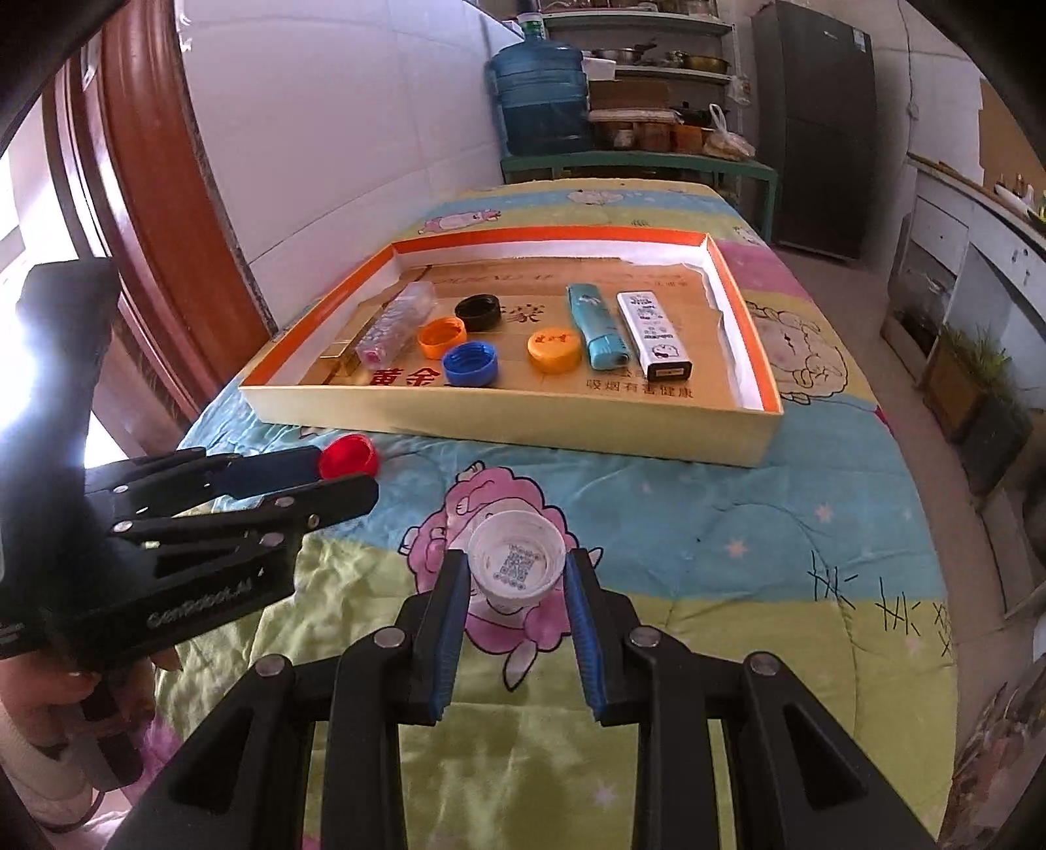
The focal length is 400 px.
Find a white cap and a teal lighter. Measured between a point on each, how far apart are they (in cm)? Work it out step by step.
White cap: at (517, 553), depth ≈ 12.7 cm
Teal lighter: at (608, 352), depth ≈ 20.4 cm
Offset in the image plane ≈ 9.9 cm
Depth offset = 20.4 - 12.7 = 7.7 cm
Total distance = √(offset in the image plane² + depth offset²) = √(9.9² + 7.7²) = 12.5 cm
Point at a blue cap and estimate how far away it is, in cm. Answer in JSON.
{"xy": [470, 364], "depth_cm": 22.6}
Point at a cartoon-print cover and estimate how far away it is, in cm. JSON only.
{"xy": [804, 556], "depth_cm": 12.9}
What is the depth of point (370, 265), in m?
0.324
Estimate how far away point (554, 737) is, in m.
0.104
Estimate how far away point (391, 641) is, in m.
0.077
